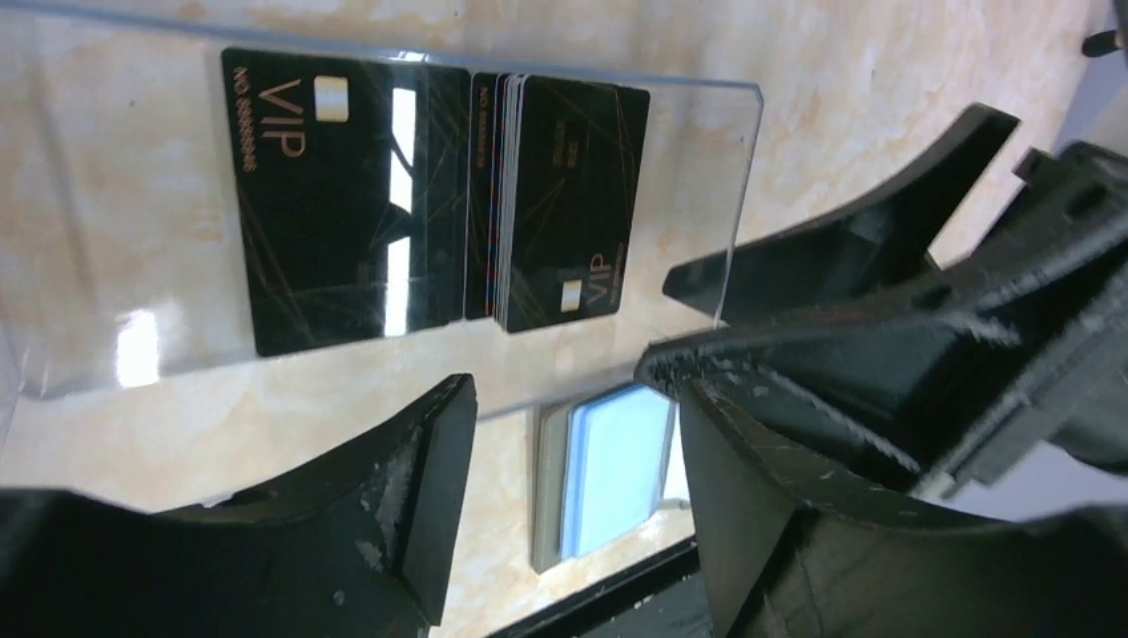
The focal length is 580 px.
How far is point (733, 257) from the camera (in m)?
0.22
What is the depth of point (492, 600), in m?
0.29
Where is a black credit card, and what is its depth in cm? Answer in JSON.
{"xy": [350, 152], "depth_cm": 16.7}
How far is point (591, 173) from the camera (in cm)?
20.6
